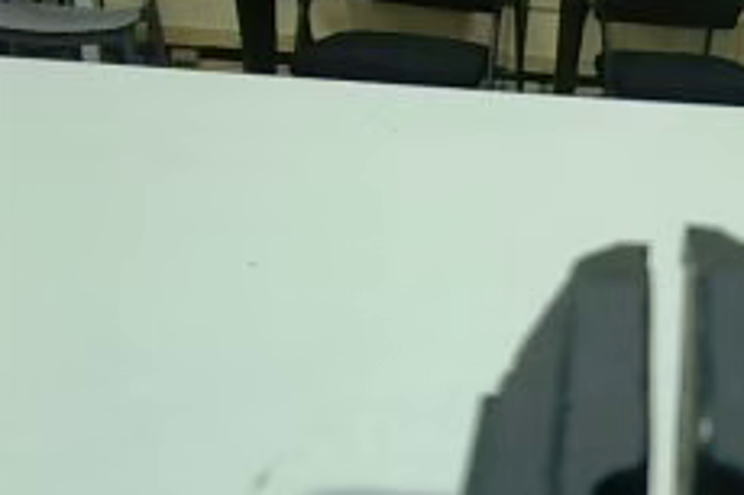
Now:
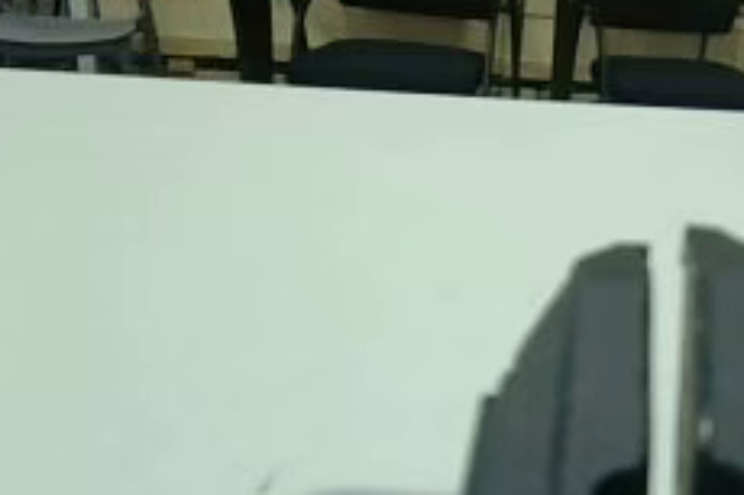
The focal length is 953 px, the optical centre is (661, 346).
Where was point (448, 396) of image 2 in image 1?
[447, 391]
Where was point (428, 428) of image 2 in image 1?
[427, 424]
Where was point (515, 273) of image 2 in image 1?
[516, 267]
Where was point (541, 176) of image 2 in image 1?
[544, 170]
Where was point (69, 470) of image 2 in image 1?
[65, 462]
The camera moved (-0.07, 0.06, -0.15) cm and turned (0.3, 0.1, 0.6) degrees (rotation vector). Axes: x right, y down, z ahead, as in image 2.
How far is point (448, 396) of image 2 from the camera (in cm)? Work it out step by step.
Same point in image 1: (447, 391)
Lens distortion: small
Without the rotation = (447, 391) rotated by (-0.3, -0.1, -0.6) degrees = (446, 398)
Parallax in x = 446 - 448 = -2 px, too small to triangulate
Depth: about 30.1 cm
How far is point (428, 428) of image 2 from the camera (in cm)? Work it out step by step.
Same point in image 1: (427, 424)
Lens distortion: small
Without the rotation = (427, 424) rotated by (-0.3, -0.1, -0.6) degrees = (426, 432)
Parallax in y = 432 - 428 = 4 px, too small to triangulate
Depth: about 28.4 cm
